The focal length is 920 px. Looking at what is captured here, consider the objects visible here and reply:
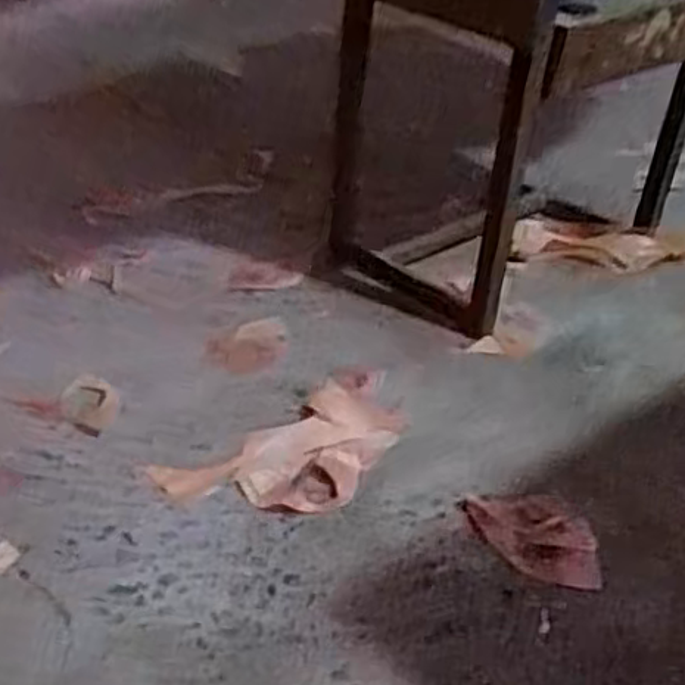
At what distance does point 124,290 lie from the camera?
73.08 inches

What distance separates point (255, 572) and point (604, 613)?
1.550 feet

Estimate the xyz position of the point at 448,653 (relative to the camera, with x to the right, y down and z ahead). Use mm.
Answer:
(133, 390, 1128)

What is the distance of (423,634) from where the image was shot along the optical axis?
1.144 m

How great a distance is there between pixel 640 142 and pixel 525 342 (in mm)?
1087

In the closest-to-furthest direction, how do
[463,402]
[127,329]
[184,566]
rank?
[184,566] → [463,402] → [127,329]

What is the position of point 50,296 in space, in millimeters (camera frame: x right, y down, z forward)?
(-586, -89, 1837)

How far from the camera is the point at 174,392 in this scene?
162.7cm

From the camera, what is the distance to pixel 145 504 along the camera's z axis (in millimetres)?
1294

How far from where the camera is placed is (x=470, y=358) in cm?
167.9

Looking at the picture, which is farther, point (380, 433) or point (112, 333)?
point (112, 333)

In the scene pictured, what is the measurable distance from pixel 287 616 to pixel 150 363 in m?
0.710

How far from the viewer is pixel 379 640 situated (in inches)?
44.51

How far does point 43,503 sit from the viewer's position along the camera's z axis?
4.230ft

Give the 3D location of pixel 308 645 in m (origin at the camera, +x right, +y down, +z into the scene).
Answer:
(-0.042, 0.379, 1.114)

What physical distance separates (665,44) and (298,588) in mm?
1096

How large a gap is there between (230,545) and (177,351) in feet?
1.917

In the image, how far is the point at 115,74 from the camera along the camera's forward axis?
2305 mm

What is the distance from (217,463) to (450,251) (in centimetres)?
76.8

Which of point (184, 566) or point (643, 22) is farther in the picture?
point (643, 22)

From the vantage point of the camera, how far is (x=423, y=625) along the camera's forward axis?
115.7 cm

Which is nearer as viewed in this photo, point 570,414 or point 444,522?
point 444,522

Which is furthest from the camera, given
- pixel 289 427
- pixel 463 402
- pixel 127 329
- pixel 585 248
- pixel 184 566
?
pixel 585 248
